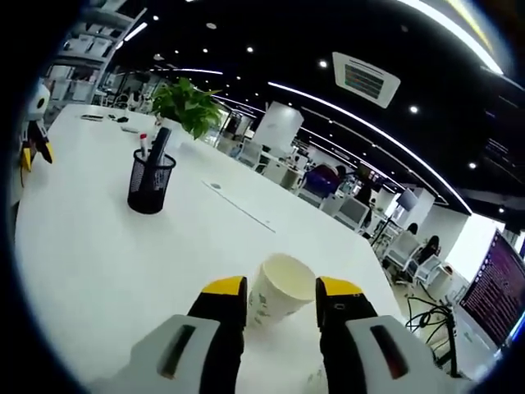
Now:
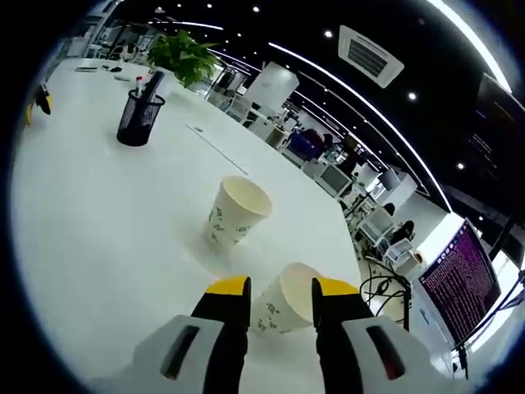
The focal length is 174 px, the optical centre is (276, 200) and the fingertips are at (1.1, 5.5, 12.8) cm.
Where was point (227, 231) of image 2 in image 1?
[272, 317]
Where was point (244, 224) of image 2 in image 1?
[289, 310]
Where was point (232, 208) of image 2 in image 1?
[276, 297]
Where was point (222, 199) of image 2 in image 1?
[264, 284]
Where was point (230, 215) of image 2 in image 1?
[275, 303]
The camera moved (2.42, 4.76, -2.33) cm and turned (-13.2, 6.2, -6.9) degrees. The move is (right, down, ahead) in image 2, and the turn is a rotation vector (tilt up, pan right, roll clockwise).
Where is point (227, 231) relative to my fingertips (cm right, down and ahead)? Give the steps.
Same point in image 1: (272, 317)
Lens distortion: too large to triangulate
Depth by eye ≈ 20.7 cm
Right of the camera ≈ -6.1 cm
Down from the camera ≈ 3.7 cm
Offset = (right, down, depth) - fingertips = (-6.1, 3.7, 20.7) - (1.1, 5.5, 12.8) = (-7.2, -1.8, 7.9) cm
Would closing now pinch that exact spot? no
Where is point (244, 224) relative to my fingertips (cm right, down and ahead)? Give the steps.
Same point in image 1: (289, 310)
Lens distortion: too large to triangulate
Depth by eye ≈ 20.0 cm
Right of the camera = (x - centre x) * depth / focal length = (244 - 276) * 20.0 / 174 = -3.7 cm
Down from the camera = (y - centre y) * depth / focal length = (224 - 200) * 20.0 / 174 = 2.8 cm
Offset = (right, down, depth) - fingertips = (-3.7, 2.8, 20.0) - (1.1, 5.5, 12.8) = (-4.8, -2.7, 7.2) cm
Would closing now pinch that exact spot? no
